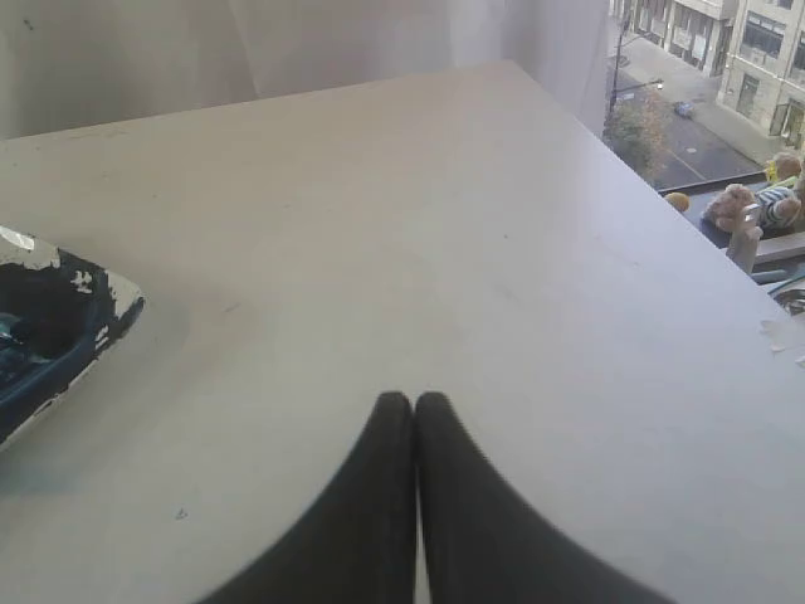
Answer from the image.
fingertip distance (the dish at column 76, row 313) = 34.1 centimeters
